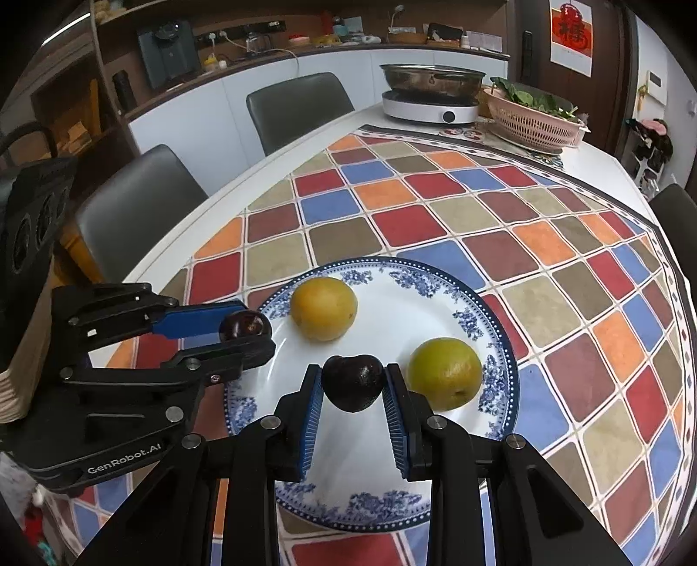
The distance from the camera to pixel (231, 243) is 31.3 centimetres.
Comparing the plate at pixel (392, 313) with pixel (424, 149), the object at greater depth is pixel (424, 149).
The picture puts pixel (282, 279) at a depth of 26.2 centimetres.
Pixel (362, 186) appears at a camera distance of 35.4 centimetres.
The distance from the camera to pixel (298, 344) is 21.0 centimetres.
